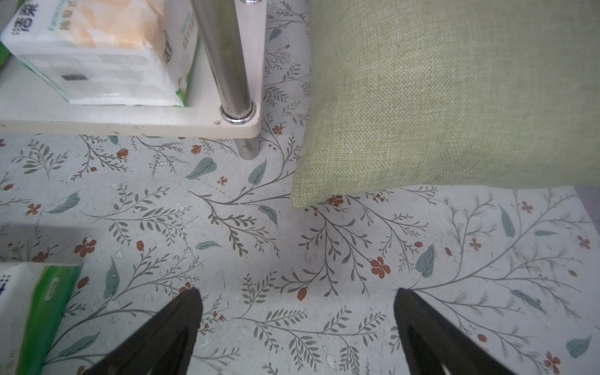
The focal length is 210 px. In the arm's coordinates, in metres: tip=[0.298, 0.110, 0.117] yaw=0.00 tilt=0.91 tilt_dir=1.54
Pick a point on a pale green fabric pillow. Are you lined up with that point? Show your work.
Pale green fabric pillow: pixel (457, 89)
Where the gripper would land if it went straight down: (293, 298)
Gap right in the picture ≈ 0.105 m
Gap up in the picture ≈ 0.120 m
Picture right, in the arm's axes = (cos(yaw), sin(yaw)) = (cos(0.00), sin(0.00)) = (1.000, 0.000)
Picture up, in the arm's axes = (-sin(yaw), cos(yaw)) = (0.000, 1.000)
Move = gap right × picture right + gap up × picture up = 0.105 × (1.000, 0.000) + 0.120 × (0.000, 1.000) = (0.105, 0.120) m
Goal = tip + move = (0.298, 0.110) + (0.105, 0.120) = (0.403, 0.230) m
Length of the move = √(0.105² + 0.120²) = 0.159 m
Lined up (within 0.02 m)? 0.159 ≥ 0.02, so no
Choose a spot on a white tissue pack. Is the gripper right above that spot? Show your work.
White tissue pack: pixel (111, 51)
Where the gripper would land if it went straight down: (293, 298)
Gap right in the picture ≈ -0.121 m
Gap up in the picture ≈ 0.132 m
Picture right, in the arm's axes = (cos(yaw), sin(yaw)) = (cos(0.00), sin(0.00)) = (1.000, 0.000)
Picture up, in the arm's axes = (-sin(yaw), cos(yaw)) = (0.000, 1.000)
Move = gap right × picture right + gap up × picture up = -0.121 × (1.000, 0.000) + 0.132 × (0.000, 1.000) = (-0.121, 0.132) m
Goal = tip + move = (0.298, 0.110) + (-0.121, 0.132) = (0.177, 0.242) m
Length of the move = √((-0.121)² + 0.132²) = 0.179 m
Lined up (within 0.02 m)? 0.179 ≥ 0.02, so no
